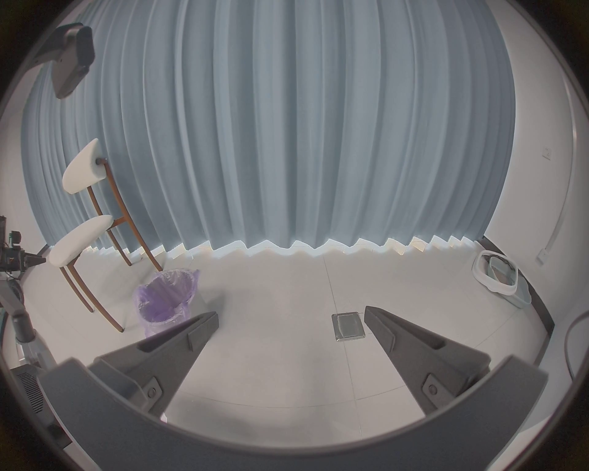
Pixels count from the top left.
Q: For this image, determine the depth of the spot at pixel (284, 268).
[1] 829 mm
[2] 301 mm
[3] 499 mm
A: [1] 829 mm
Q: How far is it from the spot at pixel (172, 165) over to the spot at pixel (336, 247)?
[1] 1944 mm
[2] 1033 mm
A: [2] 1033 mm
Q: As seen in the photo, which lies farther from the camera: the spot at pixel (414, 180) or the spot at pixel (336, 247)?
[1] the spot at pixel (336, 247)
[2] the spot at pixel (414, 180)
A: [1] the spot at pixel (336, 247)
